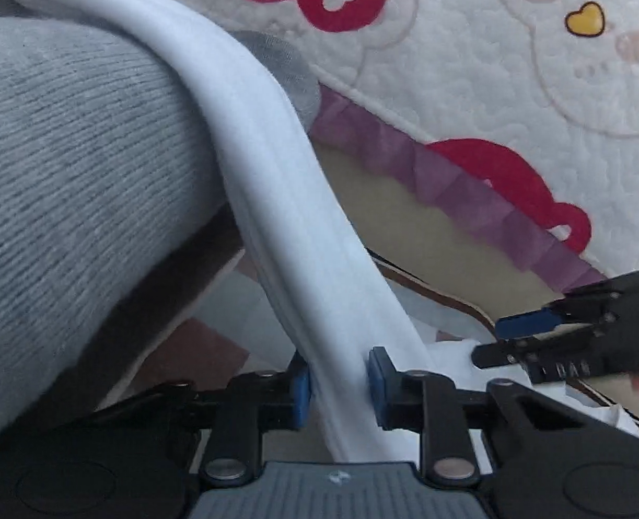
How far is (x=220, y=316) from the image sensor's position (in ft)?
0.855

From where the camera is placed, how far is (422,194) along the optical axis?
1.126ft

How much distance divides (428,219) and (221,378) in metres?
0.233

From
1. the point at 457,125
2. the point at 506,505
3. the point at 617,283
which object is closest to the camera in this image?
the point at 506,505

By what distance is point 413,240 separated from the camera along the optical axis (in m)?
0.370

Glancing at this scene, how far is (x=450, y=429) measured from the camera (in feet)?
0.235

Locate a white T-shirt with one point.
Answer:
(274,193)

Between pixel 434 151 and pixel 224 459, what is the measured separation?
12.24 inches

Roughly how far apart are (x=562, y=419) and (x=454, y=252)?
0.306 m

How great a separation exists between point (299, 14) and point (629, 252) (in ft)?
1.256

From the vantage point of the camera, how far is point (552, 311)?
0.249 m

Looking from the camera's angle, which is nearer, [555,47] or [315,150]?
[555,47]

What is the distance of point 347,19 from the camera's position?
0.929 ft

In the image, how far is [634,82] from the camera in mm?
234

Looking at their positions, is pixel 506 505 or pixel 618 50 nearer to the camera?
pixel 506 505

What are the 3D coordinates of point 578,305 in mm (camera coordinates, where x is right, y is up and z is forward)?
(185, -32, 236)

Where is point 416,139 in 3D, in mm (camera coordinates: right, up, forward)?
(82, 103, 320)

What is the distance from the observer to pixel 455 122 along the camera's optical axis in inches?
11.96
